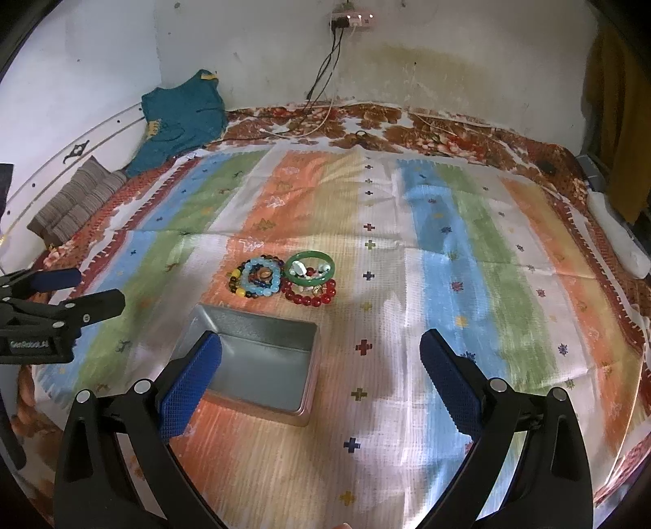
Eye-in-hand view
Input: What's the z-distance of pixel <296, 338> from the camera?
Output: 25.4 centimeters.
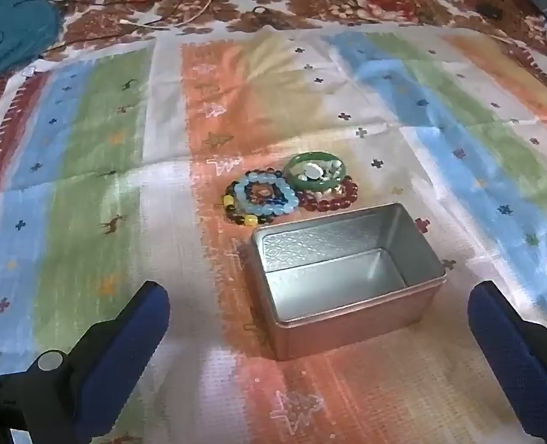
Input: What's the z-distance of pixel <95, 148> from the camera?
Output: 46.5 centimeters.
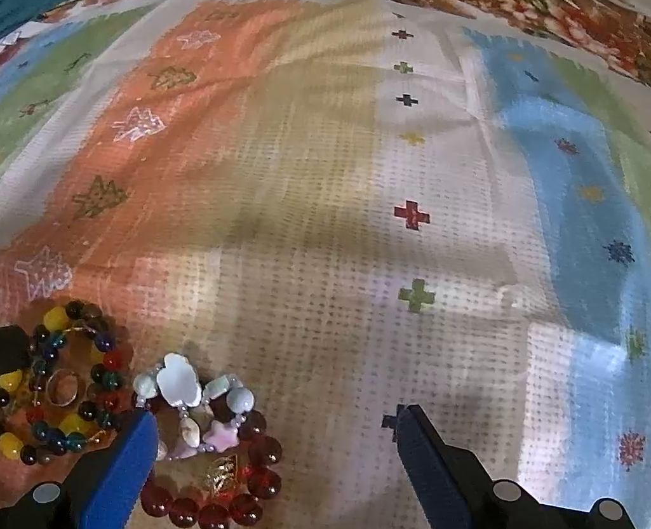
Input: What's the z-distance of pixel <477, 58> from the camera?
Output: 32.7 centimeters.
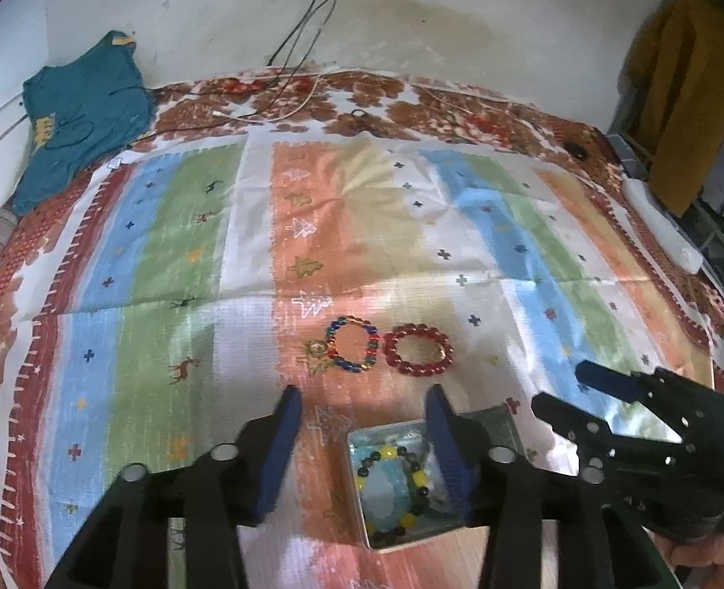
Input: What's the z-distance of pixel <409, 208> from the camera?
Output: 48.4 centimeters.
